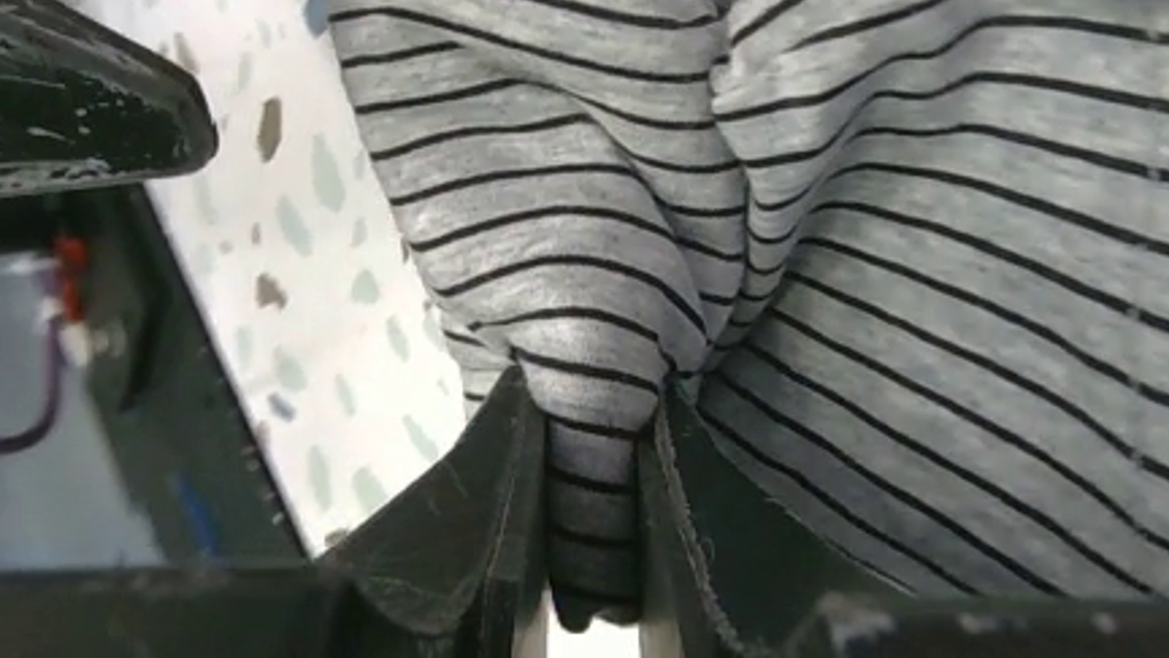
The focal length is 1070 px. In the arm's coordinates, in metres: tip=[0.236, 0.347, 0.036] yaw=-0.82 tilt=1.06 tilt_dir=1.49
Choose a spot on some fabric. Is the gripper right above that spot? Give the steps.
Fabric: pixel (978, 128)
Spot straight below the gripper: (691, 365)
Offset right in the image ~ 0.047 m
Offset up in the image ~ 0.037 m
Image right, in the arm's axes = (cos(yaw), sin(yaw)) = (cos(-0.82), sin(-0.82)) = (0.682, -0.731)
Image up, in the arm's axes = (-sin(yaw), cos(yaw)) = (0.731, 0.682)
Move = offset right * image right + offset up * image up = 0.047 * (0.682, -0.731) + 0.037 * (0.731, 0.682) = (0.059, -0.009) m
Goal = tip + move = (0.236, 0.347) + (0.059, -0.009) = (0.295, 0.338) m
Length of the move = sqrt(0.059**2 + (-0.009)**2) = 0.060 m
Lined up (within 0.02 m)? 0.060 >= 0.02, so no
